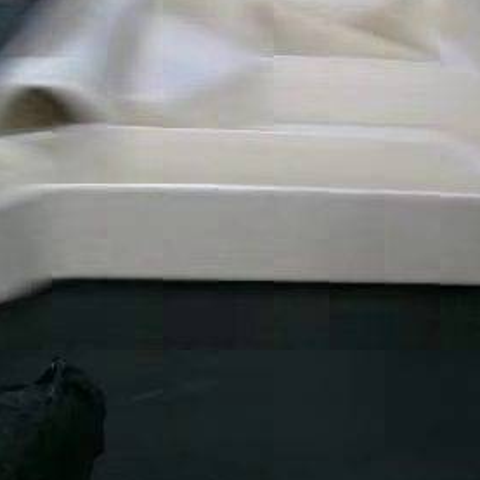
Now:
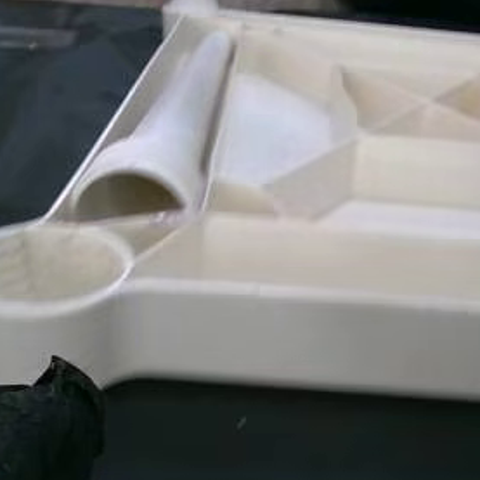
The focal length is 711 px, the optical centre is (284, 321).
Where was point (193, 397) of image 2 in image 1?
[119, 297]
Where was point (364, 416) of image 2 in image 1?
[279, 306]
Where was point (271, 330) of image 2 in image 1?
[183, 224]
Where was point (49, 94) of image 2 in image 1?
out of view
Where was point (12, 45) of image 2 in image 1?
out of view
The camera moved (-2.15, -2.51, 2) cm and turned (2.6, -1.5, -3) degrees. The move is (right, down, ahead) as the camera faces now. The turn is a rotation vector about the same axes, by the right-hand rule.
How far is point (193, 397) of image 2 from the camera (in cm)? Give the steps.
In image 1: (119, 297)
Lens distortion: small
With the camera's turn undone = (119, 297) rotated by (-2.6, 1.5, 3) degrees = (139, 321)
Disparity in y = 321 − 397 = -76 px
Pixels from centre = 321 − 321 = 0 px
Depth = (focal length × move down − pixels from centre × move ahead) / disparity = (711 × (-2.51) − 0 × 2) / (-76) = (-1784.61 − 0) / (-76) = -1784.61 / (-76) = 23.5 cm
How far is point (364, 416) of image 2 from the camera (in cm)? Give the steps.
In image 1: (279, 306)
Lens distortion: small
With the camera's turn undone = (279, 306) rotated by (-2.6, 1.5, 3) degrees = (298, 339)
Disparity in y = 339 − 416 = -77 px
Pixels from centre = 339 − 321 = 18 px
Depth = (focal length × move down − pixels from centre × move ahead) / disparity = (711 × (-2.51) − 18 × 2) / (-77) = (-1784.61 − 36) / (-77) = -1820.61 / (-77) = 23.6 cm
